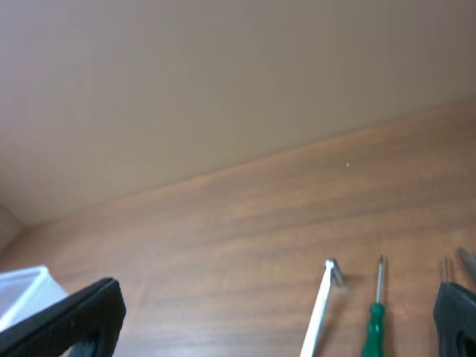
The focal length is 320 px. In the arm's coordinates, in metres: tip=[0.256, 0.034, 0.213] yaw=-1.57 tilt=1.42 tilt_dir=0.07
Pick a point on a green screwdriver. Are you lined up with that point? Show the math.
Green screwdriver: pixel (377, 310)
Where the gripper would land if it went straight down: below the image
Offset right in the image ≈ 0.013 m
Offset up in the image ≈ 0.123 m
Image right, in the arm's axes = (cos(yaw), sin(yaw)) = (cos(-1.57), sin(-1.57)) = (0.001, -1.000)
Image up, in the arm's axes = (-sin(yaw), cos(yaw)) = (1.000, 0.001)
Move = offset right × image right + offset up × image up = 0.013 × (0.001, -1.000) + 0.123 × (1.000, 0.001) = (0.123, -0.013) m
Goal = tip + move = (0.256, 0.034) + (0.123, -0.013) = (0.379, 0.021) m
Length of the move = √(0.123² + (-0.013)²) = 0.124 m
Lined up (within 0.02 m)? 0.124 ≥ 0.02, so no
